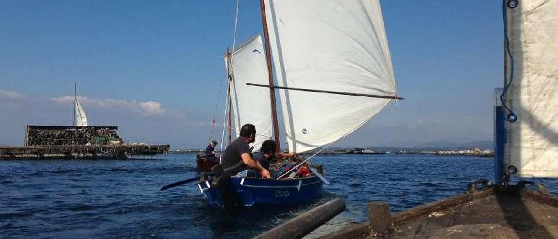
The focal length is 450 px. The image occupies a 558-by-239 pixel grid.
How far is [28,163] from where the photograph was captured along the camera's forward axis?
5816cm

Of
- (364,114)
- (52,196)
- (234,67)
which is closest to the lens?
(364,114)

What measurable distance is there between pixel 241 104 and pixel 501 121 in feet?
97.2

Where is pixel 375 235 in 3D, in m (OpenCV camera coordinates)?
(1.17, 1.39, 5.46)

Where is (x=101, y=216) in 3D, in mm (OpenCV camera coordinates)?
(-5496, 3014, 14047)

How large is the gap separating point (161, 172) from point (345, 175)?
1657 cm

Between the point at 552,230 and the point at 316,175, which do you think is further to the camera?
the point at 316,175

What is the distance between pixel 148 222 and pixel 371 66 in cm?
909

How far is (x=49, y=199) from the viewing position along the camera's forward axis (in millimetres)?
18812

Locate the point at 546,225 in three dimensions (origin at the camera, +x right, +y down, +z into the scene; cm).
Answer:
(319, 126, 543)

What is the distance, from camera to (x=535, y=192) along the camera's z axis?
748 cm

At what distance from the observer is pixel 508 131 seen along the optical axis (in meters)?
5.13

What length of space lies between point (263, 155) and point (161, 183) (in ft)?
49.2

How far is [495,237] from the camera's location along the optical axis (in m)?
4.91

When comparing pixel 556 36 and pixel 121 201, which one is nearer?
pixel 556 36

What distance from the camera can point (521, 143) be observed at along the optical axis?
16.8 feet

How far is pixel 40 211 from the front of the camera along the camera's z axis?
15.2m

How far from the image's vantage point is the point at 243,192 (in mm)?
13812

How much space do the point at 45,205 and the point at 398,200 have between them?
13.6m

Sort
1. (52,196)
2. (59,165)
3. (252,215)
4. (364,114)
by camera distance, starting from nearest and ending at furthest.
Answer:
(252,215), (364,114), (52,196), (59,165)

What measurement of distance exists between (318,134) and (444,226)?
452 inches

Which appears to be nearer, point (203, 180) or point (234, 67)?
point (203, 180)

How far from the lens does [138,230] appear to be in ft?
38.2
